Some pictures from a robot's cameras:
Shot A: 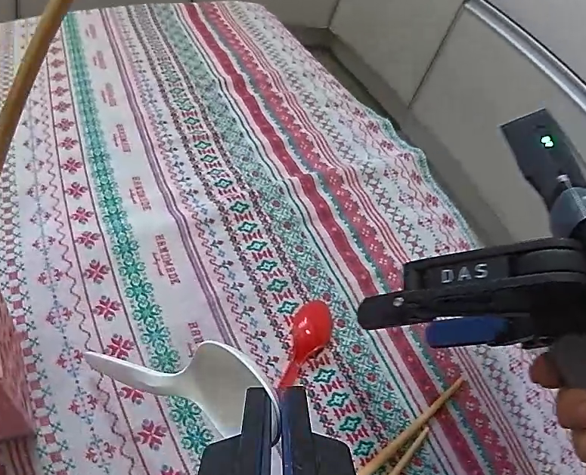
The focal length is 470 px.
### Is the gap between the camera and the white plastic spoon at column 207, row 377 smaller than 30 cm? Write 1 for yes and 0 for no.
1

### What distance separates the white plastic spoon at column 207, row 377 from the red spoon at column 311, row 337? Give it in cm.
14.8 cm.

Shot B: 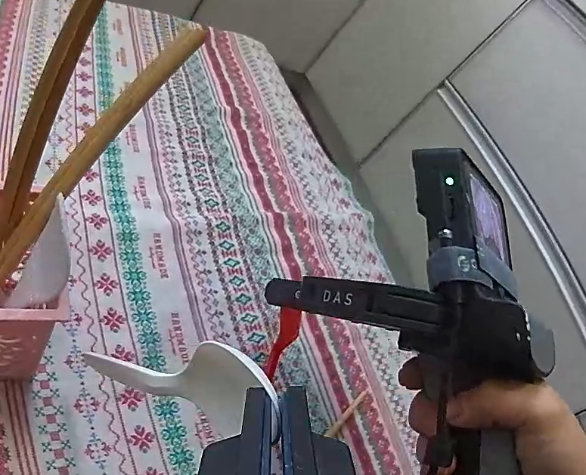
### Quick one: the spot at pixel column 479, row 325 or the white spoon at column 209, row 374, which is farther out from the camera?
The spot at pixel column 479, row 325.

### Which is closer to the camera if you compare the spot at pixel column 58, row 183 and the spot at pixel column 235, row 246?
The spot at pixel column 58, row 183.

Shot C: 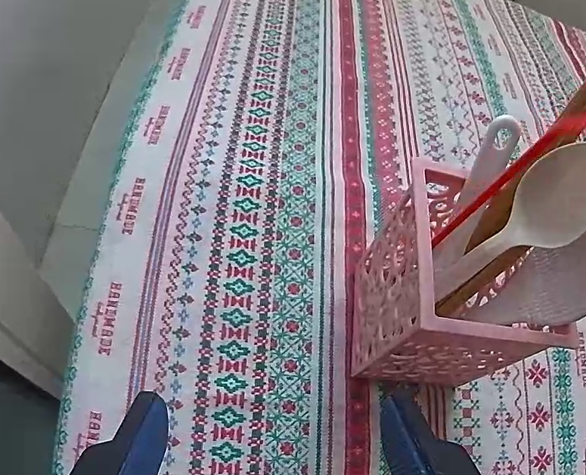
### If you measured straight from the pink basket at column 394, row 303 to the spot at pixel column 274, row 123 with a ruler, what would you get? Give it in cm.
18.8 cm.

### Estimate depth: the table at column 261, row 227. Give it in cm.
28.1 cm.

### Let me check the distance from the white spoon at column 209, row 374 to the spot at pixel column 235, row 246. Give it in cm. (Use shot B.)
26.2 cm.

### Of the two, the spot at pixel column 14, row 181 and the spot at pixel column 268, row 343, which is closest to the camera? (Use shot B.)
The spot at pixel column 14, row 181.

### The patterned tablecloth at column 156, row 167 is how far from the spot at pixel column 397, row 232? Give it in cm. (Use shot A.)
21.3 cm.

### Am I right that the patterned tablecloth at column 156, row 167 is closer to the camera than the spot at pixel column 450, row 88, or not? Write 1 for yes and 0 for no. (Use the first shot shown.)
1

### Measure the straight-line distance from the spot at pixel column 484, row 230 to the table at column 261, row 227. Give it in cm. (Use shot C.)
13.2 cm.

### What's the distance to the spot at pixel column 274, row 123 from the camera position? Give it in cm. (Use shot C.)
33.4 cm.

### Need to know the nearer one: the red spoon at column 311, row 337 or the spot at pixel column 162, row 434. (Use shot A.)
The spot at pixel column 162, row 434.

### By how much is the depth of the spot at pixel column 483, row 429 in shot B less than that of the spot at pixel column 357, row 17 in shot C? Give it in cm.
22.7 cm.

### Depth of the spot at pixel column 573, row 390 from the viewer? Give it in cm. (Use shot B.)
70.3 cm.

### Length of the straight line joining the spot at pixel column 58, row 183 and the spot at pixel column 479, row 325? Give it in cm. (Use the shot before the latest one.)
21.0 cm.

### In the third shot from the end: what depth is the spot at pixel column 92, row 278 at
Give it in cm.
28.8 cm.

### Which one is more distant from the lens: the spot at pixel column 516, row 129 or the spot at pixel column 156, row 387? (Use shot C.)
The spot at pixel column 156, row 387.

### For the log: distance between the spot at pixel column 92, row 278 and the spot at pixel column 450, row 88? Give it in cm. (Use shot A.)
86.3 cm.

